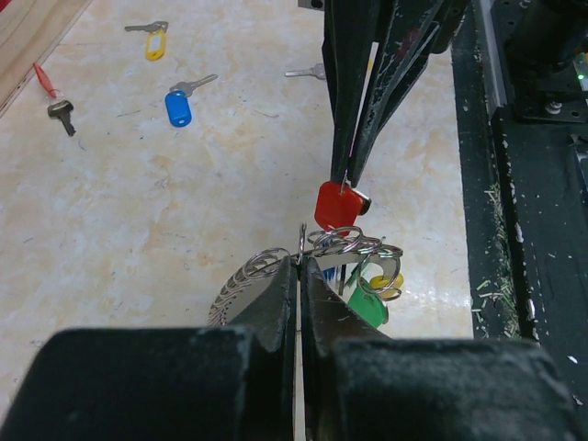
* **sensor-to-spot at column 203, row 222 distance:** 30.2 cm.
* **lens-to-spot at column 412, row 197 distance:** 31.1 cm.
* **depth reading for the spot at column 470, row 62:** 41.5 cm.
